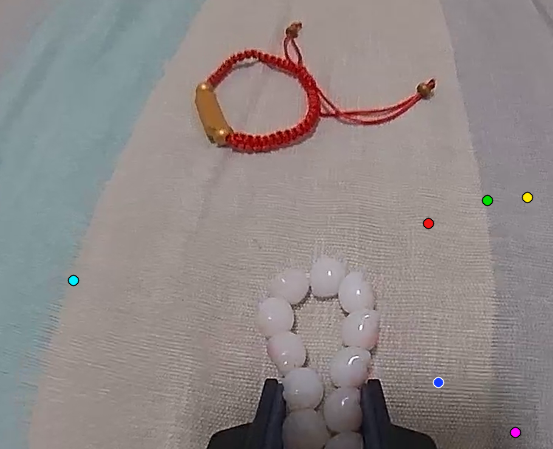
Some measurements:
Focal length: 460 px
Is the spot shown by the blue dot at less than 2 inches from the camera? nope
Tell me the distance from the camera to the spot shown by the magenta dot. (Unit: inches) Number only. 4.3
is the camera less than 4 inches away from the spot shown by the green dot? nope
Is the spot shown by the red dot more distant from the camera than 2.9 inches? yep
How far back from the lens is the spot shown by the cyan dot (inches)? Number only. 6.4
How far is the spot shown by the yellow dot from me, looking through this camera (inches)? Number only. 5.9
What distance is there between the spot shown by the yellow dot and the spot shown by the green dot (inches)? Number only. 0.7
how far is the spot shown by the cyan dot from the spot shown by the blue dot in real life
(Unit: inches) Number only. 5.3
